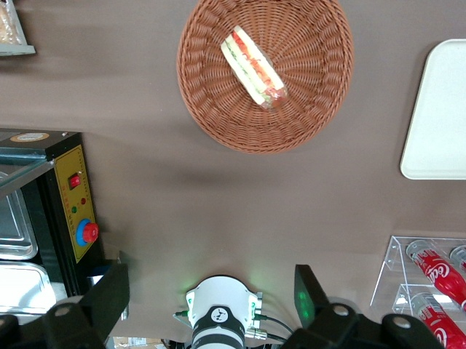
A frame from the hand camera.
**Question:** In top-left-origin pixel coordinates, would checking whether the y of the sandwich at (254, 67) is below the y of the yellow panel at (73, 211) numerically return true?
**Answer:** Yes.

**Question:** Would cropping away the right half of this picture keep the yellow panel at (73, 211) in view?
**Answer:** Yes.

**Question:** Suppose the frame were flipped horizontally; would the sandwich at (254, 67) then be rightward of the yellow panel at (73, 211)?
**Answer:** No.

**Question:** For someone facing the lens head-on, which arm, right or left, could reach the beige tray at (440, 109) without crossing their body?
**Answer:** Left.

